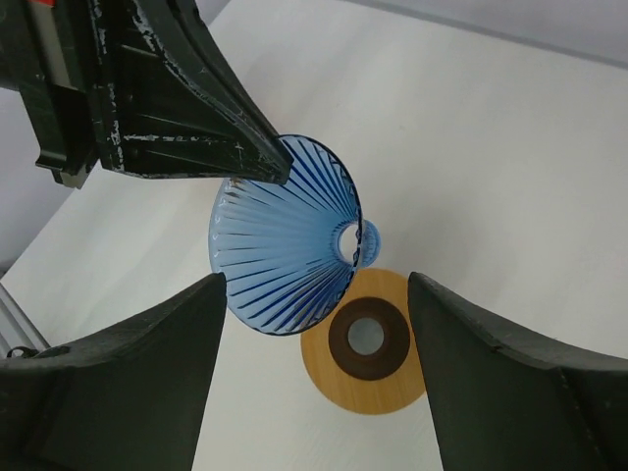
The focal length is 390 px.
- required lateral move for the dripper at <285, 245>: left
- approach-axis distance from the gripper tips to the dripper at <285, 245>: 52 mm
